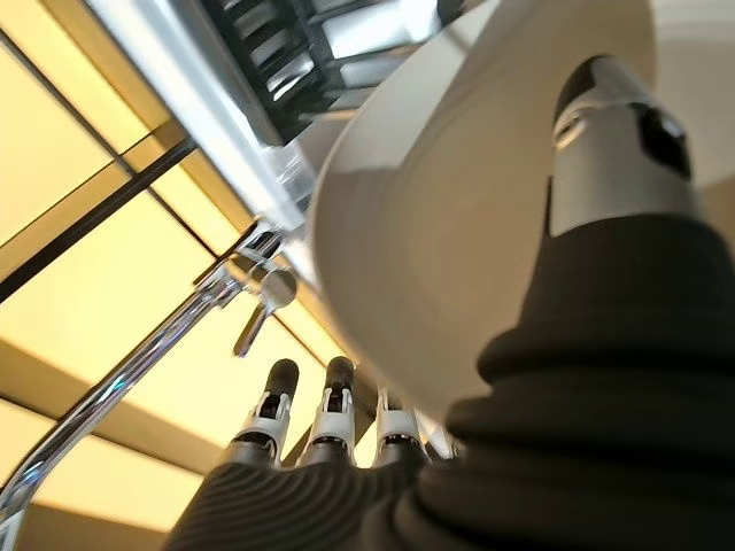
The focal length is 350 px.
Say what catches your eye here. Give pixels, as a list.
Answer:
- plate [459, 195]

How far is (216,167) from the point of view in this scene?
39.3 centimetres

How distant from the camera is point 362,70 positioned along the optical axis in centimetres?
29.6

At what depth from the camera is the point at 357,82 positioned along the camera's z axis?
0.304m
